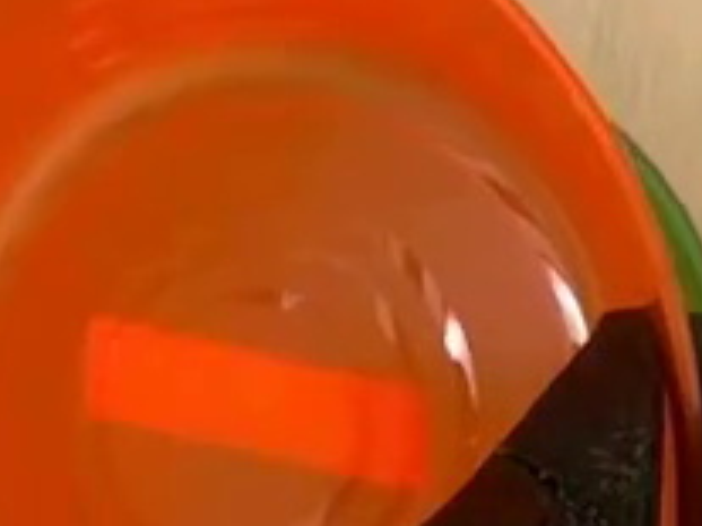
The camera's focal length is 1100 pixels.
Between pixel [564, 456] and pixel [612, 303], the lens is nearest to pixel [564, 456].
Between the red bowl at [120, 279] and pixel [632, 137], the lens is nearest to the red bowl at [120, 279].
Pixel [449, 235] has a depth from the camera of 13.3 centimeters.
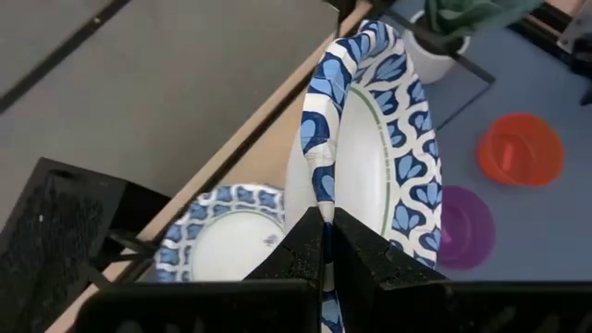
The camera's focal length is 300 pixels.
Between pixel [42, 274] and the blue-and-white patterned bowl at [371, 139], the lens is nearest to the blue-and-white patterned bowl at [371, 139].
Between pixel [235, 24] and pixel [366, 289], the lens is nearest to pixel [366, 289].
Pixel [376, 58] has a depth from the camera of 15.2 centimeters.
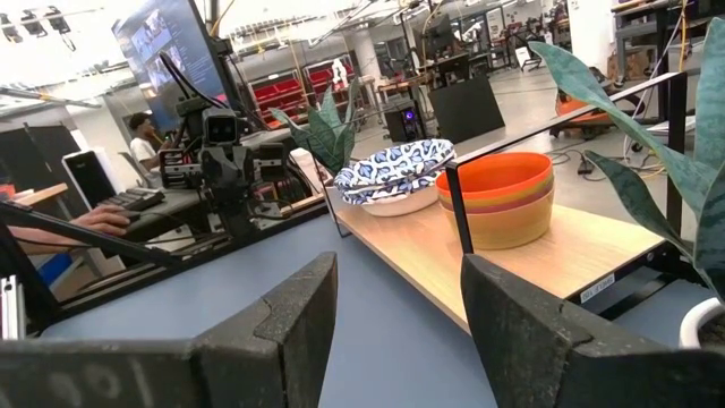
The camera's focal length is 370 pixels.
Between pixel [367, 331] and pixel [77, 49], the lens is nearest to pixel [367, 331].
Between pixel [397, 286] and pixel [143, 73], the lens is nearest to pixel [397, 286].
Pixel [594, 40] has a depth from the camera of 354.9 centimeters.
